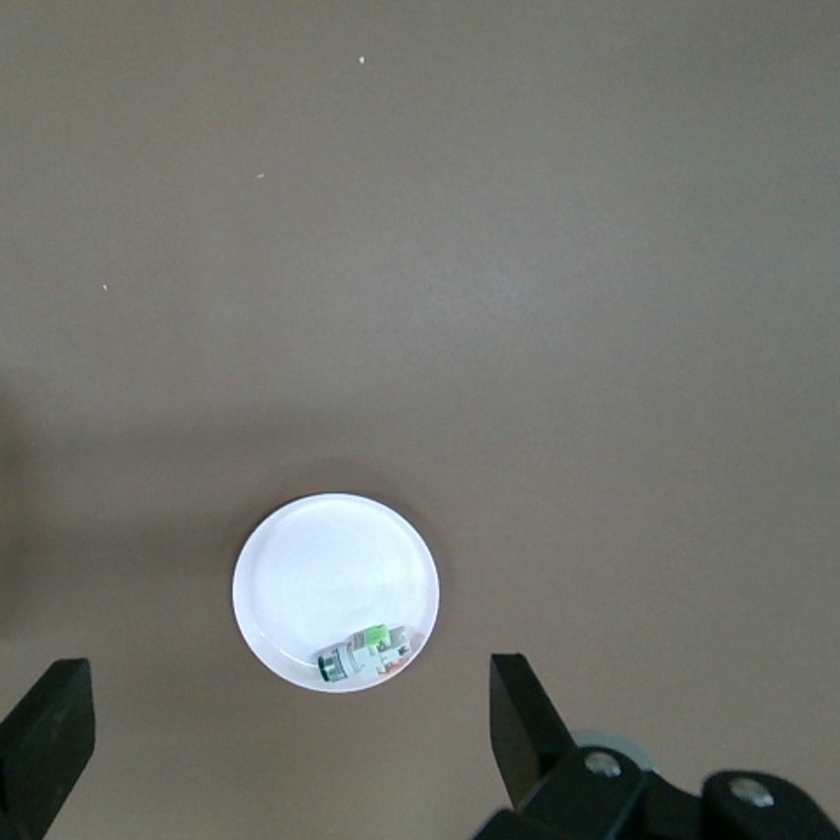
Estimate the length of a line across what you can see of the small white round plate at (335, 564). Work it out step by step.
Real span ≈ 18.4 cm
Opposite edges: (233, 593), (438, 593)
Apparent span = 438 - 233 = 205 px
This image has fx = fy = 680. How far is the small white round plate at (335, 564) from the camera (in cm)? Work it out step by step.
Distance from the camera = focal length × real span / apparent span = 680 × 18.4 / 205 = 61.0 cm
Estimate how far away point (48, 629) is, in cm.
62.8
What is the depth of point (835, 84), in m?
0.56
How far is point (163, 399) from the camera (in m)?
0.60
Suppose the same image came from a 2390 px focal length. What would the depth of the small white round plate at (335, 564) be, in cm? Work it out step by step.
Distance from the camera = focal length × real span / apparent span = 2390 × 18.4 / 205 = 214.5 cm
